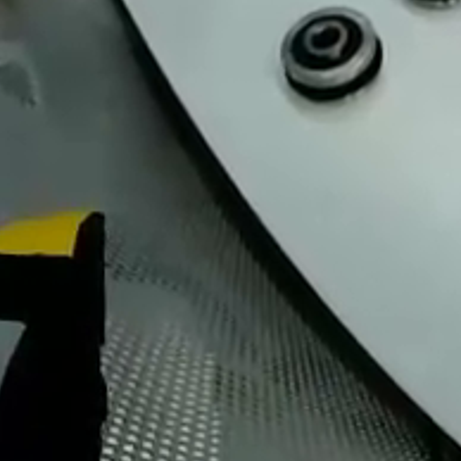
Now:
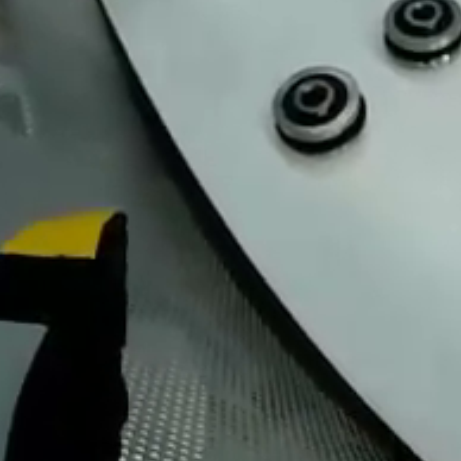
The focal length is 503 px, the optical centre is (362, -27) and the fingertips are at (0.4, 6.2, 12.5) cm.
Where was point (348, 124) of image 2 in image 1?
[362, 68]
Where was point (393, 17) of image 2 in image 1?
out of view
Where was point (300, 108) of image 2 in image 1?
[311, 51]
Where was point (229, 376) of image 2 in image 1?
[241, 346]
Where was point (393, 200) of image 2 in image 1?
[408, 148]
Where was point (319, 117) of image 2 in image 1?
[331, 61]
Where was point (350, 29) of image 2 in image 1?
out of view
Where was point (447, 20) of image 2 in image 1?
out of view
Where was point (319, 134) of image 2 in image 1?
[331, 79]
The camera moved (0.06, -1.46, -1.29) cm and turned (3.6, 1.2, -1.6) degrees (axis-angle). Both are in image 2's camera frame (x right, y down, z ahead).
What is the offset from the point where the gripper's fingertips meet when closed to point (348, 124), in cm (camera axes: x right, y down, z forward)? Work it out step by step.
Same point in image 1: (362, 68)
Lens distortion: too large to triangulate
Depth by eye: about 22.4 cm
Right of the camera: about -0.6 cm
Down from the camera: about 6.9 cm
Offset = (right, down, depth) - fingertips = (-0.6, 6.9, 22.4) - (0.4, 6.2, 12.5) = (-1.0, 0.7, 9.9) cm
Between the fingers? no
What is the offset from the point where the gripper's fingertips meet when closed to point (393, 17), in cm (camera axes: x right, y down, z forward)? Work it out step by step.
Same point in image 1: out of view, so can't triangulate
Depth by eye: about 26.9 cm
Right of the camera = (x - centre x) * depth / focal length = (393 - 362) * 26.9 / 503 = 1.7 cm
Down from the camera = (y - centre y) * depth / focal length = (17 - (-27)) * 26.9 / 503 = 2.4 cm
Offset = (right, down, depth) - fingertips = (1.7, 2.4, 26.9) - (0.4, 6.2, 12.5) = (1.3, -3.8, 14.4) cm
Between the fingers? no
